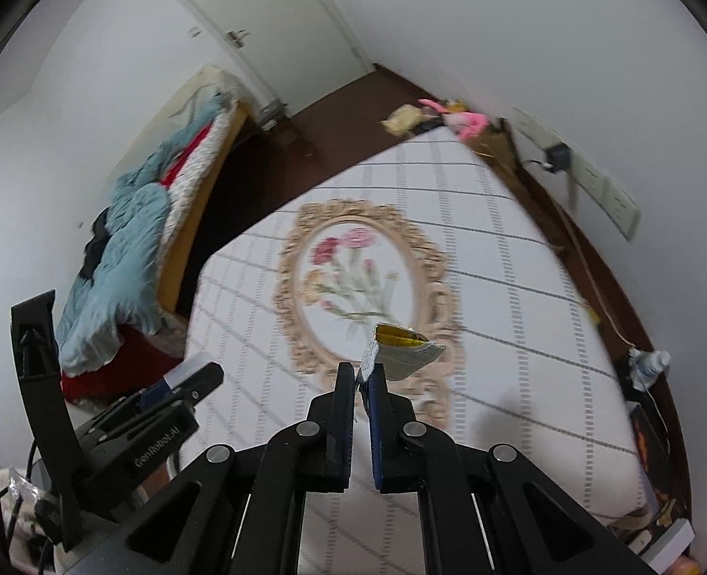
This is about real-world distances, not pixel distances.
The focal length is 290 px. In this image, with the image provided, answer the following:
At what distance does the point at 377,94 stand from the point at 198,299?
1.80m

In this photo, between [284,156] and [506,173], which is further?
[284,156]

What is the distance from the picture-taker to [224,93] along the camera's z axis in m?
1.75

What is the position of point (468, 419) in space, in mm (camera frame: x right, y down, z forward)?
(94, 108, 208)

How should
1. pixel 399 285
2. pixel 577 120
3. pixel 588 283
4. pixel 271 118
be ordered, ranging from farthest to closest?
pixel 271 118, pixel 588 283, pixel 577 120, pixel 399 285

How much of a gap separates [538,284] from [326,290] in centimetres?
24.0

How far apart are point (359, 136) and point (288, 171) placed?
18.13 inches

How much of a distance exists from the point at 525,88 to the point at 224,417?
85.6cm

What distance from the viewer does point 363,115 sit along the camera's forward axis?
60.73 inches

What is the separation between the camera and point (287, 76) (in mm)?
1905

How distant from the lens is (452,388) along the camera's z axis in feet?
0.75

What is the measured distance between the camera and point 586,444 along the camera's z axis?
5.69 inches

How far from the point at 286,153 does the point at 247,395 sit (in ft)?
5.89

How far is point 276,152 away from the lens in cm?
186.9

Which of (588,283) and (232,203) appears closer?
(588,283)

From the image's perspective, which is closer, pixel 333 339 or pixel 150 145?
pixel 333 339

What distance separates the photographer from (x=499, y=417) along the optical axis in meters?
0.20

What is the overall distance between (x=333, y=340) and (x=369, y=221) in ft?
0.54

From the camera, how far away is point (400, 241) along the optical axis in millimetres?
337

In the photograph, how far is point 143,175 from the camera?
4.733 ft

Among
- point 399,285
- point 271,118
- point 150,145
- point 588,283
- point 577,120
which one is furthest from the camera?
point 150,145

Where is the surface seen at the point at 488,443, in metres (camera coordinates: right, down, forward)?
(0.107, 0.123, 0.189)

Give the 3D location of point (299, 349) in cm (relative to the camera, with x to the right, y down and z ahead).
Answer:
(-6.4, 7.3, 33.4)
